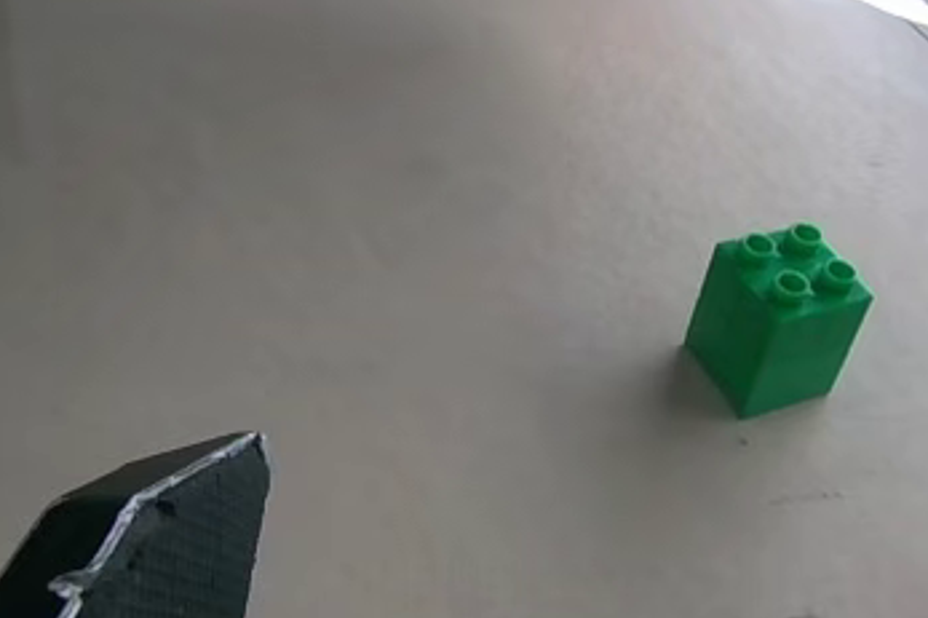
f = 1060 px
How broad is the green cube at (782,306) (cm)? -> 4.5 cm.
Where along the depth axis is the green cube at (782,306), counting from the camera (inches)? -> 10.2 in.
